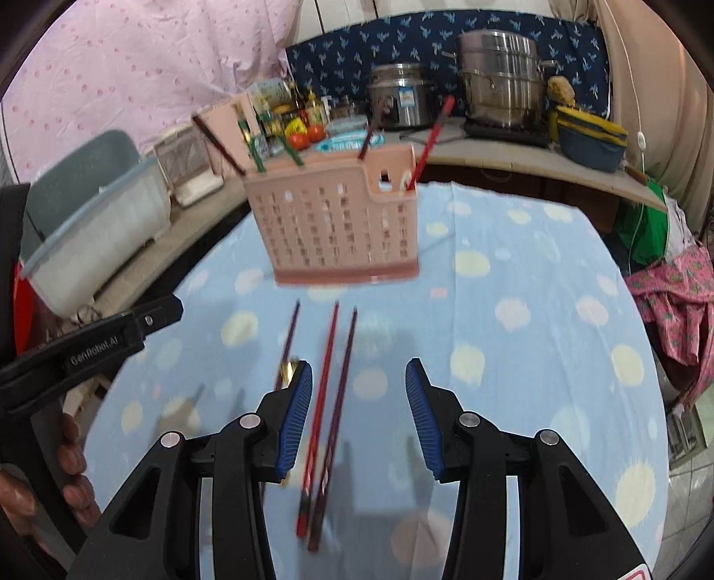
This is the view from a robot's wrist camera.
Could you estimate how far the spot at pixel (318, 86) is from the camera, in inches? Roughly 41.7 in from the viewpoint.
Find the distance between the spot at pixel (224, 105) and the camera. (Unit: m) I'd say 0.585 m.
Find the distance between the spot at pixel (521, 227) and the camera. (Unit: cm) I'd say 37.2 cm.
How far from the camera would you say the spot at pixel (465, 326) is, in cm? Roughly 26.4 cm.
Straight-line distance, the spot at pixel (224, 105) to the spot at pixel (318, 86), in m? I get 0.707 m.
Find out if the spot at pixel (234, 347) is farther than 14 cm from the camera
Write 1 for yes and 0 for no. 1
